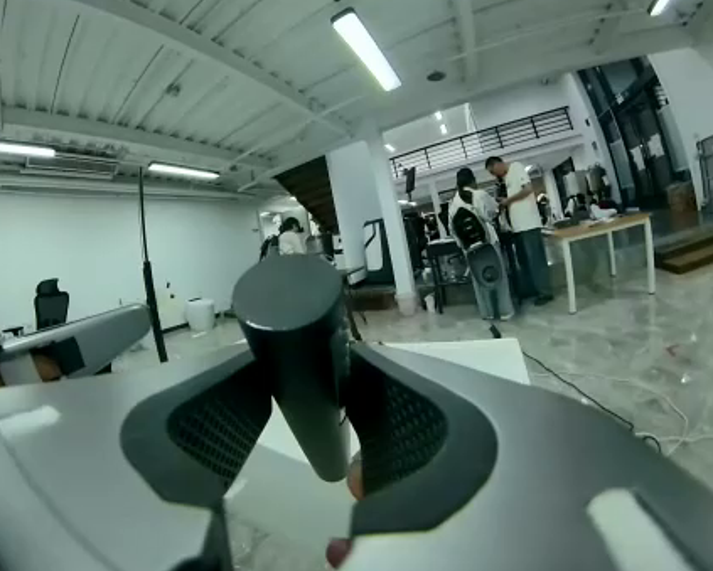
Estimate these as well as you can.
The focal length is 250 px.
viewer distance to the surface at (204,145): 286.3 cm
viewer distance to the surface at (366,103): 287.8 cm
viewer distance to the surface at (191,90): 170.7 cm
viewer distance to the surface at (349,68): 204.4 cm
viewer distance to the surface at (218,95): 193.1 cm
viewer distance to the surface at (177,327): 407.2 cm
